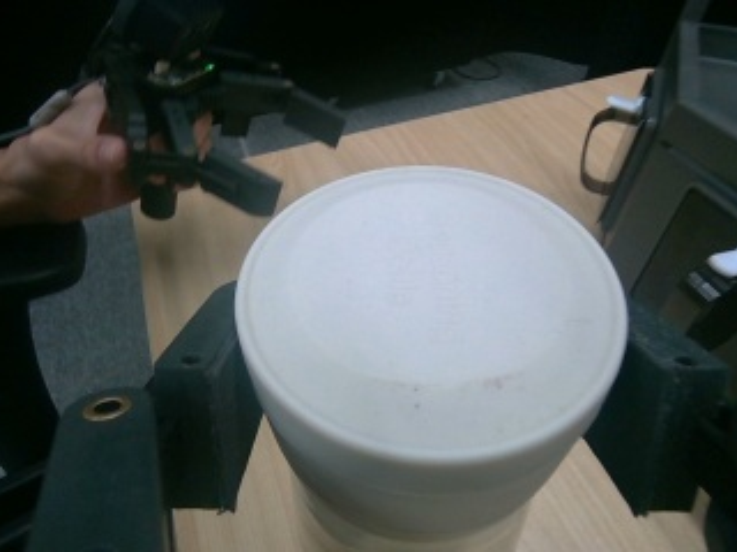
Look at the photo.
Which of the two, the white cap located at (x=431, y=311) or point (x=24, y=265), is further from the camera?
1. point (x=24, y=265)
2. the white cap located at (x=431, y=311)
1.

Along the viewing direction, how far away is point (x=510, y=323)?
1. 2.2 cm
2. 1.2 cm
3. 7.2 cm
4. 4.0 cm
3.

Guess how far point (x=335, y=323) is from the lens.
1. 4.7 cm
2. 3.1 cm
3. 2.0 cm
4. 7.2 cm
4.

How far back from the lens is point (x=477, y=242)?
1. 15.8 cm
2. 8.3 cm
2.

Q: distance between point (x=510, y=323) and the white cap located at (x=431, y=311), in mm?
11 mm

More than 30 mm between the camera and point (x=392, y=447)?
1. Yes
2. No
1.

